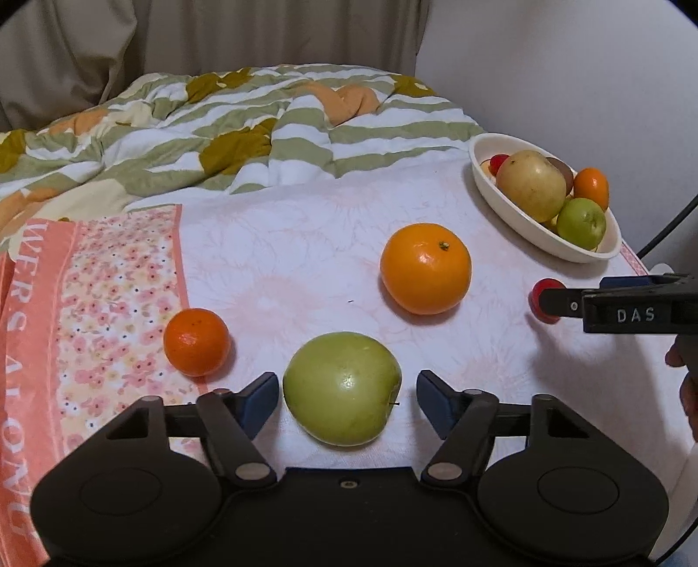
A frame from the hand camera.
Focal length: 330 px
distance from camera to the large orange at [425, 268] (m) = 0.178
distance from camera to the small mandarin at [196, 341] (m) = 0.150
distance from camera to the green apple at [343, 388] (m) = 0.128
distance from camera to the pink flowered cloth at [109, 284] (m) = 0.188
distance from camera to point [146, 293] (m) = 0.190
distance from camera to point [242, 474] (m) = 0.060
